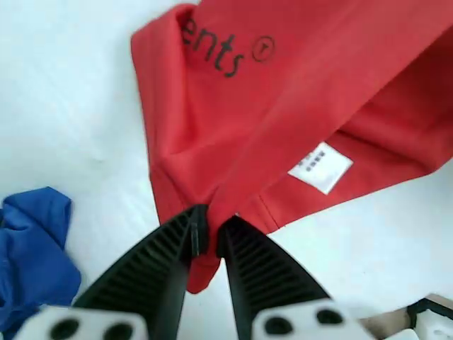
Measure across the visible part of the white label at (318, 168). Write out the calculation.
Actual span: about 2.8 cm
Endpoints: (307, 183), (335, 149)
Span in pixels = sqrt((335 - 307)^2 + (183 - 149)^2) = 44 px
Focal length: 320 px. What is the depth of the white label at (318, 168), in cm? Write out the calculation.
Depth = focal length * actual span / span in pixels = 320 * 2.8 / 44 = 20.4 cm
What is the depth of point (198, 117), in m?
0.193
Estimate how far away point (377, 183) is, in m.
0.207
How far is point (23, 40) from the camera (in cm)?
19.7
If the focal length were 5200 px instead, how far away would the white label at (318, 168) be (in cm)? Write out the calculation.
Depth = focal length * actual span / span in pixels = 5200 * 2.8 / 44 = 330.9 cm
